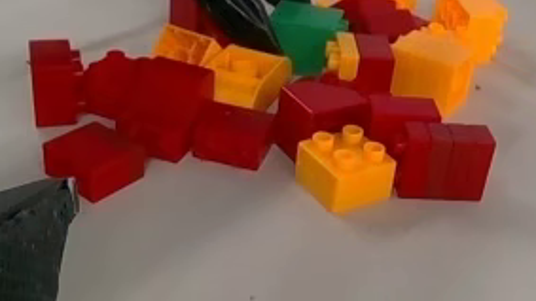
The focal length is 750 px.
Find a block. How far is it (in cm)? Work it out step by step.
Location: (345, 169)
Edge pixels: (297, 183), (388, 154)
Size in the image = √((388 − 297)² + (183 − 154)²) = 96 px
Physical size ≈ 4.2 cm
Depth = focal length × physical size ÷ size in the image = 750 × 4.2 ÷ 96 = 32.8 cm
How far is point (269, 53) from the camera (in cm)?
41.3
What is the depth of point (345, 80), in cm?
38.9
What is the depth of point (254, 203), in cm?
32.0
